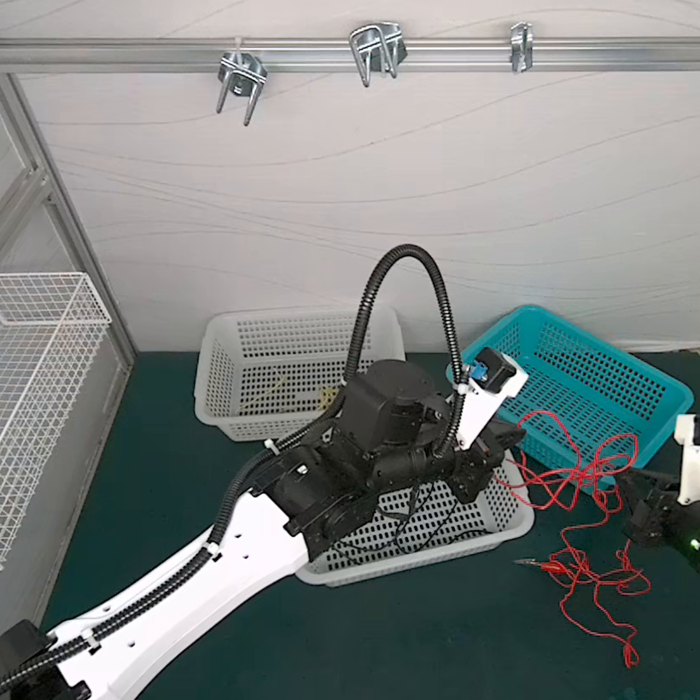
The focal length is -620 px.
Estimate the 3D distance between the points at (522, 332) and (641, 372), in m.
0.228
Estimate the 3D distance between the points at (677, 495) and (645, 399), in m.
0.520
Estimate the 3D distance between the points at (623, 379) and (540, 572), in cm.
39.8
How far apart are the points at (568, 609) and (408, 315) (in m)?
0.602
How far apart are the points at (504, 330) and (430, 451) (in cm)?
63.3
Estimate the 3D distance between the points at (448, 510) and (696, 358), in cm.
63.2
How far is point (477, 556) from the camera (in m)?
0.946
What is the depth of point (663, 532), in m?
0.637
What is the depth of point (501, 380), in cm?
55.6
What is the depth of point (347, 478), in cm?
52.8
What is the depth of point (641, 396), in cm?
110.8
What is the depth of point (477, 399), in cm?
56.1
